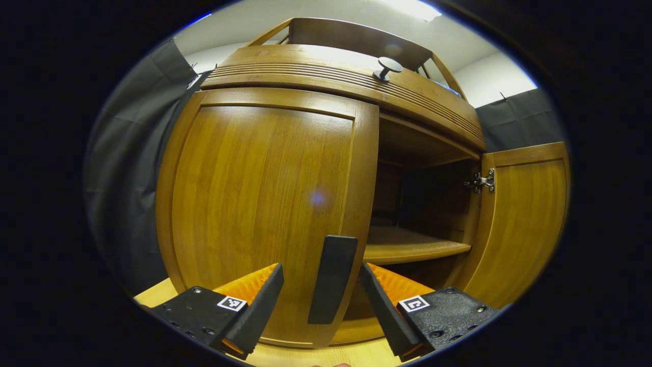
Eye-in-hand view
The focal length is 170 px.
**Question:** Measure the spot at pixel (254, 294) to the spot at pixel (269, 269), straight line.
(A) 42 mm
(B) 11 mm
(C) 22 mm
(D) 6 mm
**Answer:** A

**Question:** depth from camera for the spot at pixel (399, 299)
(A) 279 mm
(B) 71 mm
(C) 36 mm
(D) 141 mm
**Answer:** B

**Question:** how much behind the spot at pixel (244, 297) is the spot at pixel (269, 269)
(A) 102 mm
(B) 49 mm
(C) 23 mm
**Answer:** B

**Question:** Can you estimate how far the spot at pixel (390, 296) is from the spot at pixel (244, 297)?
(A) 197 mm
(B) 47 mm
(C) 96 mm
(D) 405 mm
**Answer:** C

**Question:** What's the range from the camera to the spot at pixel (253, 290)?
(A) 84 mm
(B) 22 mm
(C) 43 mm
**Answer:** A

